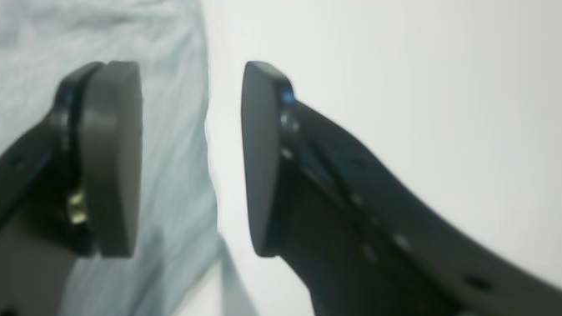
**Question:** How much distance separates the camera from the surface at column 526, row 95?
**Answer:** 28.3 centimeters

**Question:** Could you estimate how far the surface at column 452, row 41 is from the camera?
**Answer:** 28.4 centimeters

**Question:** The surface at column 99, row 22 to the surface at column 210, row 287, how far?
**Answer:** 16.1 centimeters

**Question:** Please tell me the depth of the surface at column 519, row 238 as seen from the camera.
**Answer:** 26.3 centimeters

